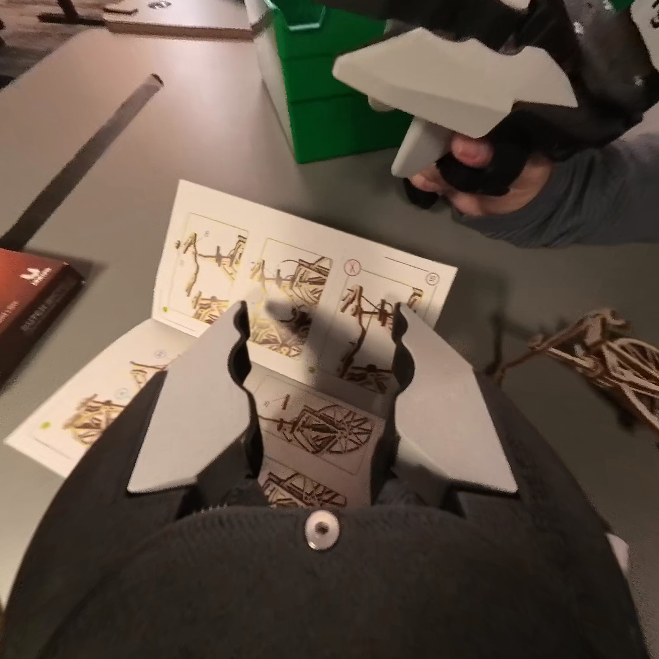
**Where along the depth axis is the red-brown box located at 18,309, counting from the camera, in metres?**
Approximately 0.166 metres.

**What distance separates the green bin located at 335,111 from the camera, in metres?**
Approximately 0.235 metres.

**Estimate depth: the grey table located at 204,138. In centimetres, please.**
Approximately 28.9 centimetres.

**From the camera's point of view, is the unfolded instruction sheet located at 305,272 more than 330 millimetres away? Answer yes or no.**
No.

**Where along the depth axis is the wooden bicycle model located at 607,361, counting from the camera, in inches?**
Approximately 5.8 inches.

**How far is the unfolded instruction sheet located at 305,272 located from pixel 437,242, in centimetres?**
Approximately 12.4 centimetres.

